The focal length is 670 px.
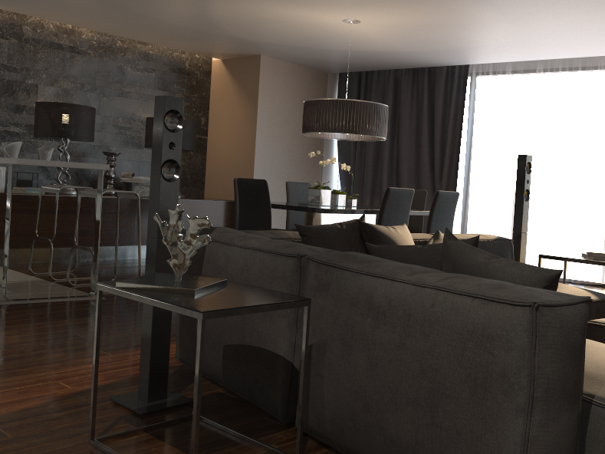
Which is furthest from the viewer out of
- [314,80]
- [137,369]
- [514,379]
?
[314,80]

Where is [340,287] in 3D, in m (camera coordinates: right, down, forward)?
(0.13, 0.21, 2.37)

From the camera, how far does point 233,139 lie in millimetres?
8619

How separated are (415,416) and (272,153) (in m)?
6.76

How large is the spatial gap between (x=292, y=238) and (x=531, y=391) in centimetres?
198

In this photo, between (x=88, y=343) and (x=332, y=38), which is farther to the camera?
(x=332, y=38)

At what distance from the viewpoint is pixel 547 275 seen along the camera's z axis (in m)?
2.09

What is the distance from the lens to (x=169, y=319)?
286 cm

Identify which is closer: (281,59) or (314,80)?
(281,59)

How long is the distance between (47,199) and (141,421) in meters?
4.70

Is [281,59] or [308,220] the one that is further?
[281,59]

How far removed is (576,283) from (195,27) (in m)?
5.09

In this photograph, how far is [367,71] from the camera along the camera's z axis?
30.1 ft

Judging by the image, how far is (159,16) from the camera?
664 centimetres

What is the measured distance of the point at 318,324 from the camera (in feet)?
7.96

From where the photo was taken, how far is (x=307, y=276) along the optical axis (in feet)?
8.35

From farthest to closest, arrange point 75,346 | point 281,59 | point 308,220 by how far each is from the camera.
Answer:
1. point 281,59
2. point 308,220
3. point 75,346

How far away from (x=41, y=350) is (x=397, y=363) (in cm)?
226

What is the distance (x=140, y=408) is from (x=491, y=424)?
150 centimetres

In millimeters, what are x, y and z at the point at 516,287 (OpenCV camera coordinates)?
(608, 171, 1891)

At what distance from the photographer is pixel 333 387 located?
2.33 metres

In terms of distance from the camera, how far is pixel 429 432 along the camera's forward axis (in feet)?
6.43

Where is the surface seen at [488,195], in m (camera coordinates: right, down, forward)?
(2.31, -0.39, 8.28)
